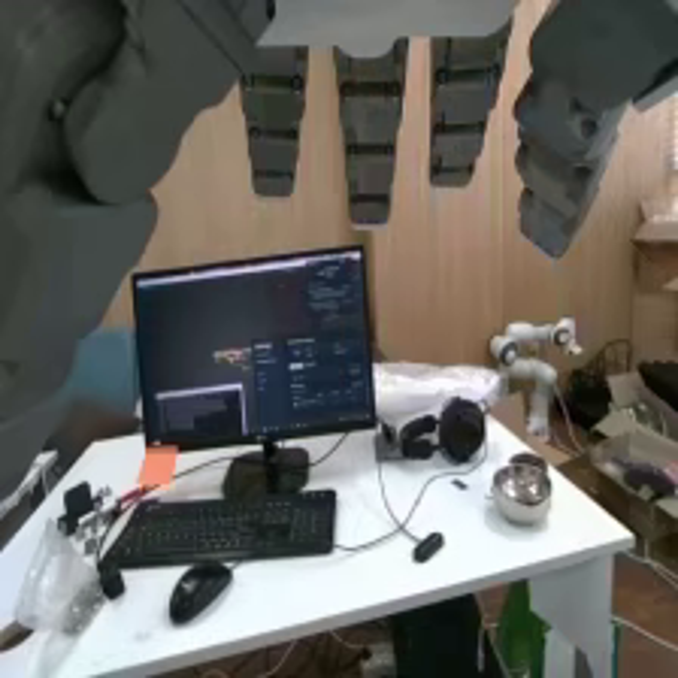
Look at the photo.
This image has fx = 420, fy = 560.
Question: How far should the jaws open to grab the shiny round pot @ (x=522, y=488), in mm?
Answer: approx. 101 mm

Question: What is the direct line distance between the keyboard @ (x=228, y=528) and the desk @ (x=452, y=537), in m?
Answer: approx. 0.430 m

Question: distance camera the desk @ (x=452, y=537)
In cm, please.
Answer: approx. 76.1 cm

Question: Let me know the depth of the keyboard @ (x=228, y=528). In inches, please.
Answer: approx. 32.0 in

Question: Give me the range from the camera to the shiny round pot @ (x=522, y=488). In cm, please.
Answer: approx. 78.6 cm

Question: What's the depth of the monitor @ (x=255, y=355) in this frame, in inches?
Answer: approx. 37.5 in

